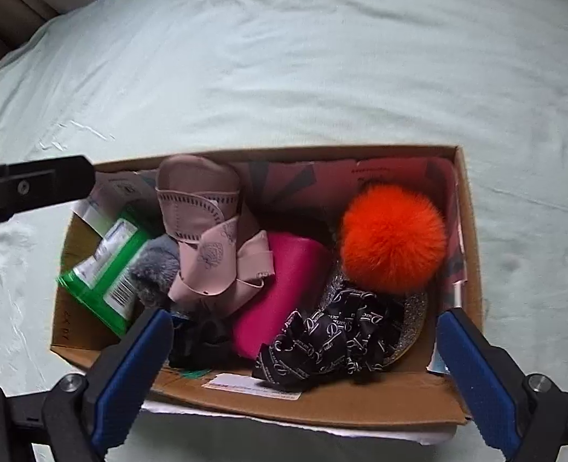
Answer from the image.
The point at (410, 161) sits 0.189 metres from the camera.
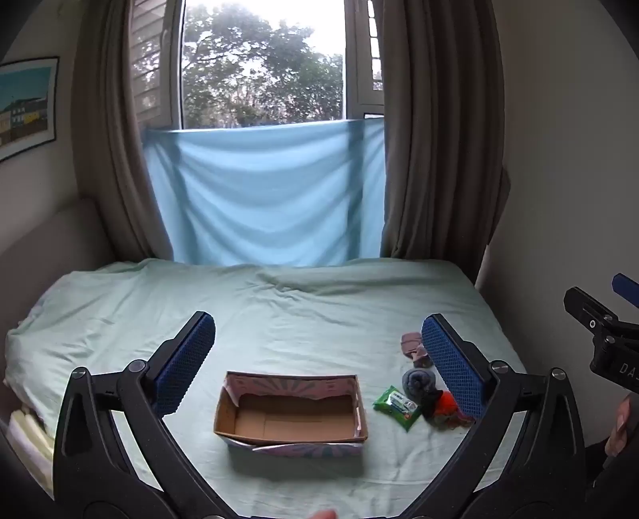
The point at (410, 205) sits 0.920 metres from the camera.
